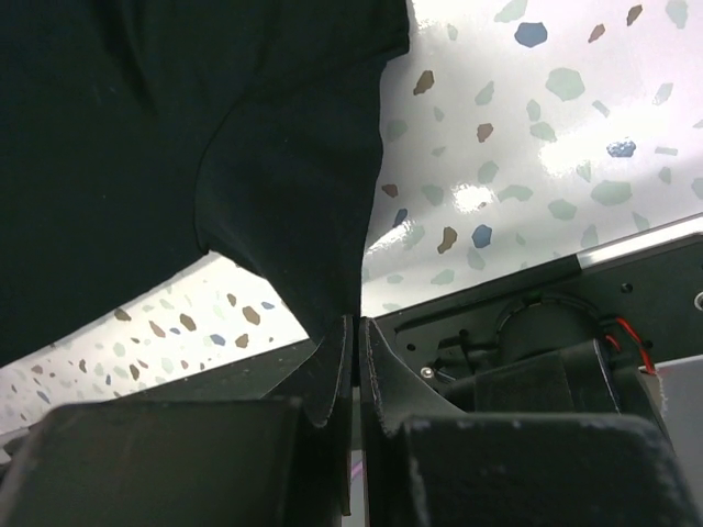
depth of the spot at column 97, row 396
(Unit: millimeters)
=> 483 millimeters.
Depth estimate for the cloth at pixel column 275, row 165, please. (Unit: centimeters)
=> 27.3 centimeters.
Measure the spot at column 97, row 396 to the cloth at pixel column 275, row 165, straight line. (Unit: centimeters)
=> 38.4 centimeters.
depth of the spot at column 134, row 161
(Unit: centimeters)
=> 32.5 centimeters.
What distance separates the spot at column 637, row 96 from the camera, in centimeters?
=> 21.9 centimeters.
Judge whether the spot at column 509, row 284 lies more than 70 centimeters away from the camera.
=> No.
